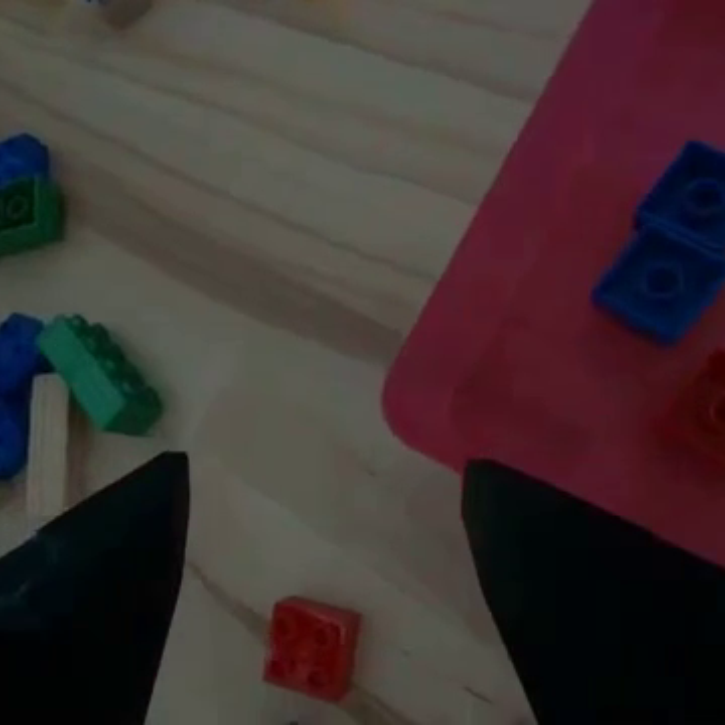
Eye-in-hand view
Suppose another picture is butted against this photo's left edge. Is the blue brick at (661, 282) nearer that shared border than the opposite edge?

no

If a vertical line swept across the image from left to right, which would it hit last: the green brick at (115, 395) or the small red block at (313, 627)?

the small red block

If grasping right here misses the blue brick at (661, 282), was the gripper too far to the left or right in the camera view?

left

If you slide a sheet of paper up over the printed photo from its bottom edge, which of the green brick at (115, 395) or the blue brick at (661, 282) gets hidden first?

the green brick

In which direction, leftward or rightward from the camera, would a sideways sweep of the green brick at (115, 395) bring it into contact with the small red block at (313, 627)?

rightward

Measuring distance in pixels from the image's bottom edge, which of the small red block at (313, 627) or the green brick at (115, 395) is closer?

the small red block

